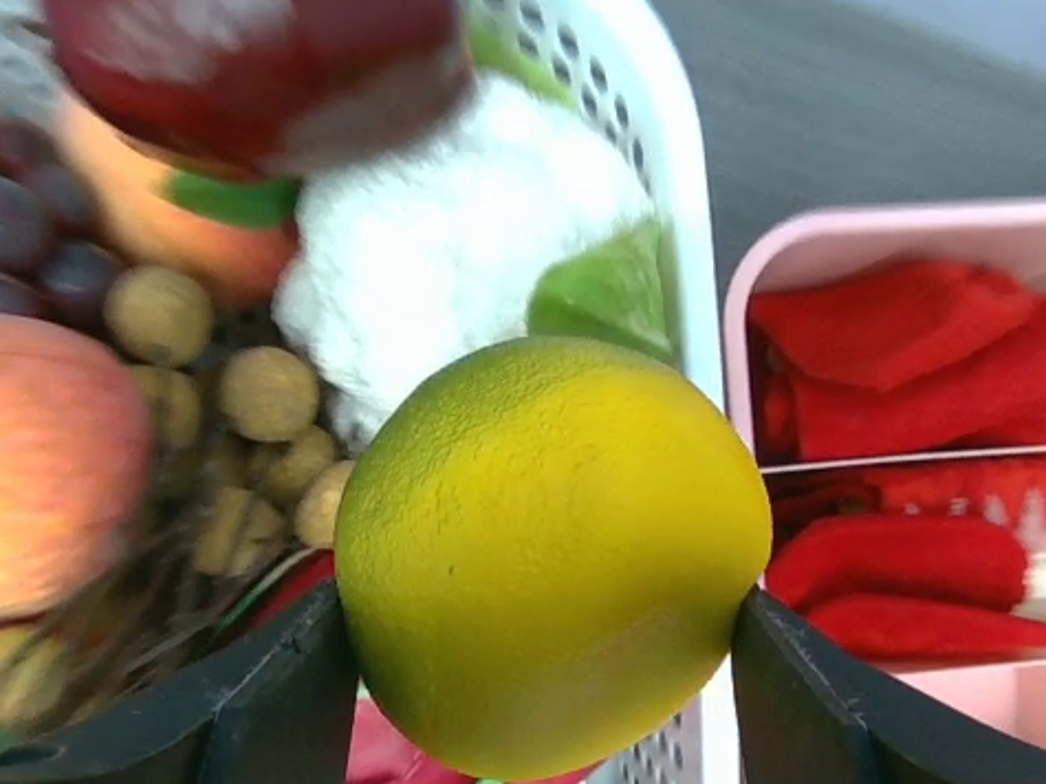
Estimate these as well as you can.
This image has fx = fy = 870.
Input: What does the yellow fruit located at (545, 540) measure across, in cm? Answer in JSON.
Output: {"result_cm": 6.8}
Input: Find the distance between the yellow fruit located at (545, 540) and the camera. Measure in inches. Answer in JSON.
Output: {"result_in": 4.6}
